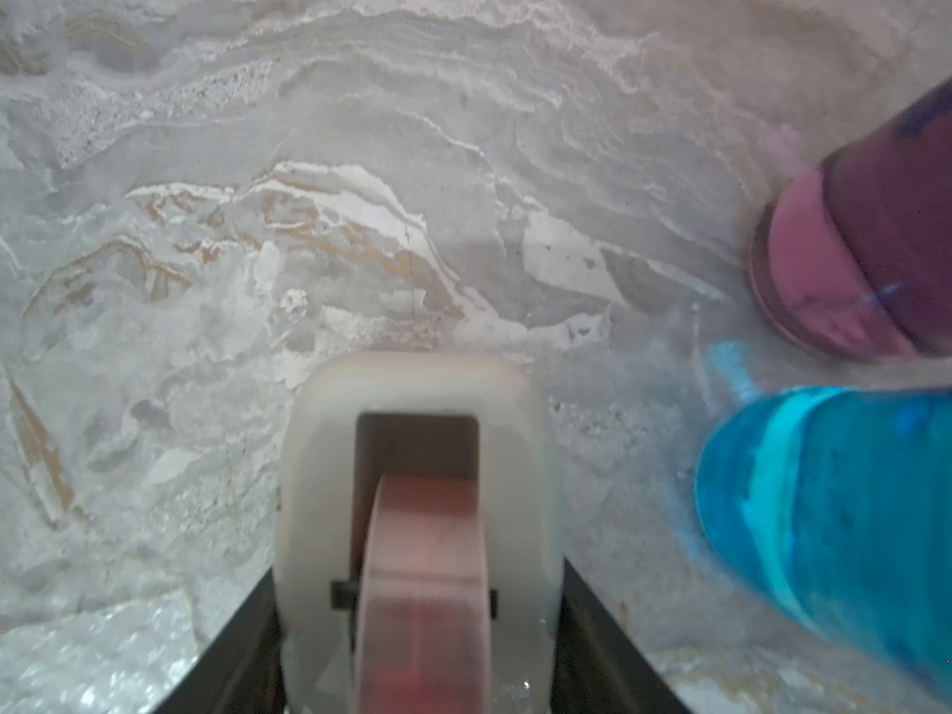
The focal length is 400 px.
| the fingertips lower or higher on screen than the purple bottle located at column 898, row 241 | Lower |
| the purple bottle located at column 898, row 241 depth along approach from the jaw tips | 2.1 centimeters |
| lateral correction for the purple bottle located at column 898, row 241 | Right |
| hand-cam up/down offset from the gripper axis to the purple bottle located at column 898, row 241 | Up 6.9 centimeters |
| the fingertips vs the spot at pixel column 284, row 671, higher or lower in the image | Higher |
